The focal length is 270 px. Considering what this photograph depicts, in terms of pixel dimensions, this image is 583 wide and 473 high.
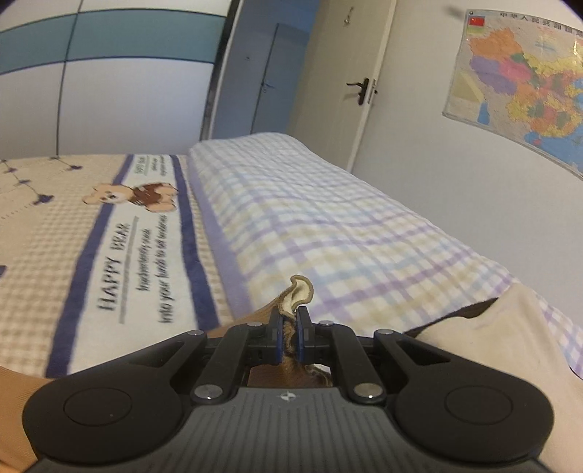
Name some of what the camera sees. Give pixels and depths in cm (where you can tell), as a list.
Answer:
- room door (361, 87): 142.1 cm
- folded checked quilt (328, 222): 43.8 cm
- wall map (525, 76)

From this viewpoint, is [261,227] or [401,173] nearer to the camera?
[261,227]

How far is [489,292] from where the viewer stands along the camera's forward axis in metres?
0.320

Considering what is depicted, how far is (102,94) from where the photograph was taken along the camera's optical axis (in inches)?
39.40

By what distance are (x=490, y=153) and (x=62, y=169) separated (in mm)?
1699

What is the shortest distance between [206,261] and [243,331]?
341 millimetres

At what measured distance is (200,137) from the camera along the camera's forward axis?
54.58 inches

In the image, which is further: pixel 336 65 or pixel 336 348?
pixel 336 65

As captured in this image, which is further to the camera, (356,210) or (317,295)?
(356,210)

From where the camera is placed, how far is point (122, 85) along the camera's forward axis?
3.367 feet

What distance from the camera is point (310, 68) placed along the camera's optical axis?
1.871m

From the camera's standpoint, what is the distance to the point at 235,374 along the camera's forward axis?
63 mm

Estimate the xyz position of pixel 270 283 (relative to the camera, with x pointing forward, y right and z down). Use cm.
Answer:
(30.5, -1.9, 4.1)

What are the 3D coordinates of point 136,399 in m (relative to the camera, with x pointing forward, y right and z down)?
(0.047, -0.034, 0.035)

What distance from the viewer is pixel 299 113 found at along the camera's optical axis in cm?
207.1

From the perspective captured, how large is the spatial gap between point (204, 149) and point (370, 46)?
4.290 ft

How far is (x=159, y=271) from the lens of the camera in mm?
361

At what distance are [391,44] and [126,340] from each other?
1.853 meters
